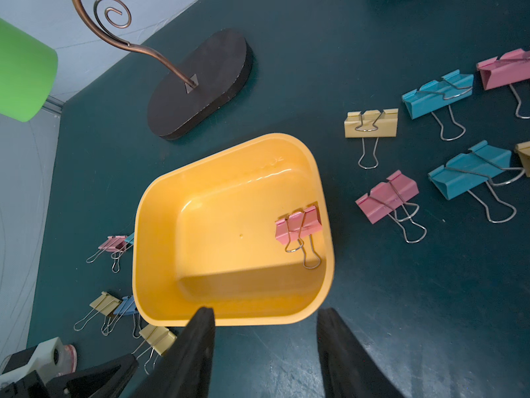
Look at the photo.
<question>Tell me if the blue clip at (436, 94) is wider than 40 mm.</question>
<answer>no</answer>
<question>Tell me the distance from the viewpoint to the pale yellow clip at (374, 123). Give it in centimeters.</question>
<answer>I'd estimate 22 cm.</answer>
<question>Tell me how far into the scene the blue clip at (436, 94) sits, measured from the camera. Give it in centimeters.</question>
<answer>Estimated at 22 cm.</answer>
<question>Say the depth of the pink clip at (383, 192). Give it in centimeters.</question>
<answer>The camera is 23 cm from the pink clip at (383, 192).</answer>
